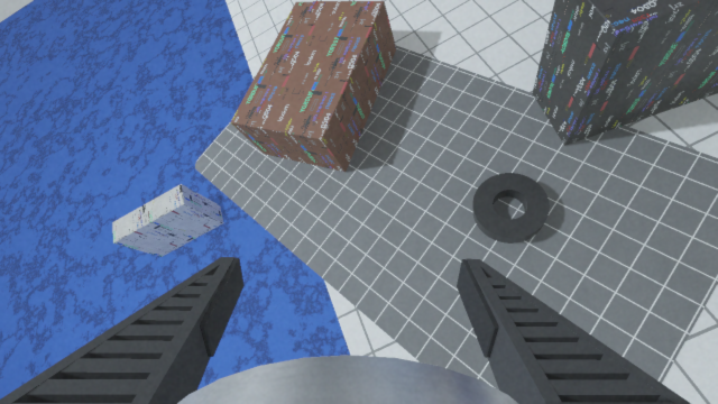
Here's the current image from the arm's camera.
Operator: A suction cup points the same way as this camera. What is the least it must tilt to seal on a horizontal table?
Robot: 28°
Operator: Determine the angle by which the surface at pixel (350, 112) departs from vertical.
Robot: 0°
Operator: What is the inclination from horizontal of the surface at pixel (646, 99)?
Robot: 90°
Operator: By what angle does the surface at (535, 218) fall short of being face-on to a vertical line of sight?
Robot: 0°
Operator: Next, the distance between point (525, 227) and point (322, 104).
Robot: 25 cm
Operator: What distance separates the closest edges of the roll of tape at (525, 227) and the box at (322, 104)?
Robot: 16 cm
